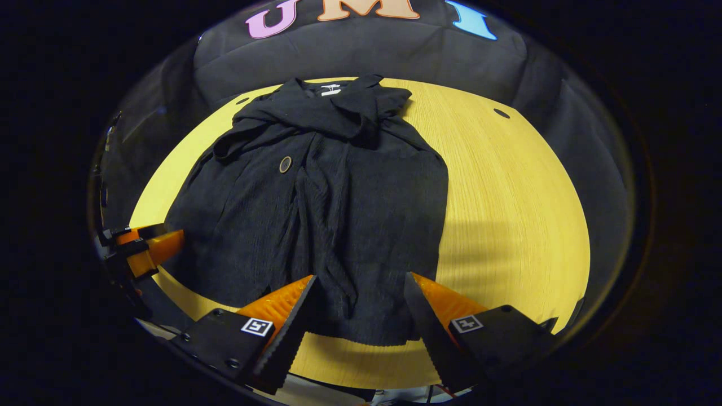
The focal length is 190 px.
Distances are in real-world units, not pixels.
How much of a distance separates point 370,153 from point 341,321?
214mm

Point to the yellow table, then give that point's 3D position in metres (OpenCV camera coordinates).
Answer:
(507, 203), at (0.189, -0.025, 0.177)

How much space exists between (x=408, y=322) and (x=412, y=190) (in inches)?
5.73

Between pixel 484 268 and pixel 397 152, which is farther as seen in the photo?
pixel 397 152

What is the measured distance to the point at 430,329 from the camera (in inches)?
3.19

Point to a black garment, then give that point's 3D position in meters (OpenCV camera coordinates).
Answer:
[321,203], at (-0.035, -0.020, 0.184)

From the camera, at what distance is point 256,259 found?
0.17 metres

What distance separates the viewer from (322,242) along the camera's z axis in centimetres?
16.6

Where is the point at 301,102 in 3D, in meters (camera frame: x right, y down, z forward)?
(-0.097, -0.236, 0.255)

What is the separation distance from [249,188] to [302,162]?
8.1 cm

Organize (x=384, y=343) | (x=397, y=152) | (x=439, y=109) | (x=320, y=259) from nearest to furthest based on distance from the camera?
(x=384, y=343) < (x=320, y=259) < (x=397, y=152) < (x=439, y=109)

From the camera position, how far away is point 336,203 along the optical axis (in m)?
0.18

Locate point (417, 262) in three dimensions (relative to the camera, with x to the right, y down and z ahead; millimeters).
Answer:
(53, 41, 155)

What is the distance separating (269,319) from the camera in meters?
0.08

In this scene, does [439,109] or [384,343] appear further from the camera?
[439,109]

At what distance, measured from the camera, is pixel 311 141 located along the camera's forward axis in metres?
0.24

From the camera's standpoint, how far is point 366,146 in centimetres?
22.7

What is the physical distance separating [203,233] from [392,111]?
13.69 inches

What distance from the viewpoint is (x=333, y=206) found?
0.604ft
